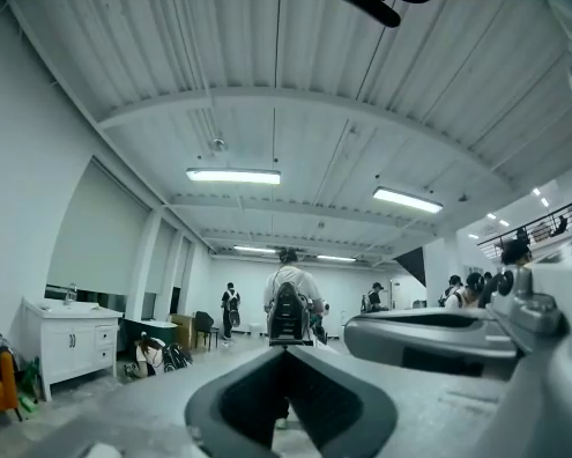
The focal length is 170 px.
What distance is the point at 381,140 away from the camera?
1.672 meters

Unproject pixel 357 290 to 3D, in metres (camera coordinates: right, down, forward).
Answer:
(2.041, 1.694, 4.496)

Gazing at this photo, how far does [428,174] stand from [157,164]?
3.618m

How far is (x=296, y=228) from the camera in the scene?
3.687m

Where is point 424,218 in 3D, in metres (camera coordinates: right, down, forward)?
(2.551, -0.282, 2.780)

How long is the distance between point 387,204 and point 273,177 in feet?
6.407

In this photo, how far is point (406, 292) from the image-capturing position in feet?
14.188

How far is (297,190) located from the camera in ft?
8.602

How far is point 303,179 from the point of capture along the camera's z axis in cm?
240.7

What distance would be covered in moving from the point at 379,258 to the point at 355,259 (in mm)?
686

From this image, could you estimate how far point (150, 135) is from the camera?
5.326 ft

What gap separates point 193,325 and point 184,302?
3.452 ft

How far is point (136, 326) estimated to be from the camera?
141.6cm

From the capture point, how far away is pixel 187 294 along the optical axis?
3.581 m

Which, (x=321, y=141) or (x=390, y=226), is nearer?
(x=321, y=141)

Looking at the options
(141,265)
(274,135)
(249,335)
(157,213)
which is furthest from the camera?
(249,335)

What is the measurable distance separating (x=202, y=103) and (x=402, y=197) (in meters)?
2.285

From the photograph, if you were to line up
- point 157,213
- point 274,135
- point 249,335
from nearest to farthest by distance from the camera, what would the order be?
point 274,135 < point 157,213 < point 249,335

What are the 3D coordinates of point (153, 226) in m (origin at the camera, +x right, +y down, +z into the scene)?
(-2.263, -0.120, 2.541)

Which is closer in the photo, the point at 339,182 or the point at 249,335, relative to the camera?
the point at 339,182

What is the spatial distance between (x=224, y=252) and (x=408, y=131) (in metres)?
4.424

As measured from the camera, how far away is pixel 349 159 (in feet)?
6.499

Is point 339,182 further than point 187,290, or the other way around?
point 187,290
